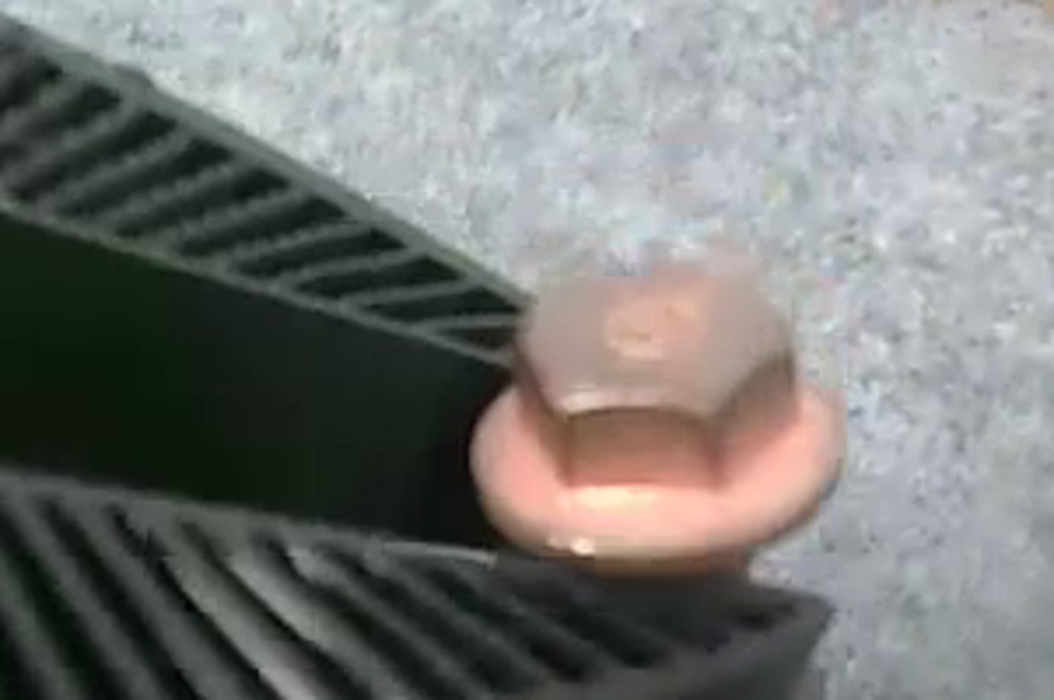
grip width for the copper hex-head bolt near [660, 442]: 2.5 centimetres
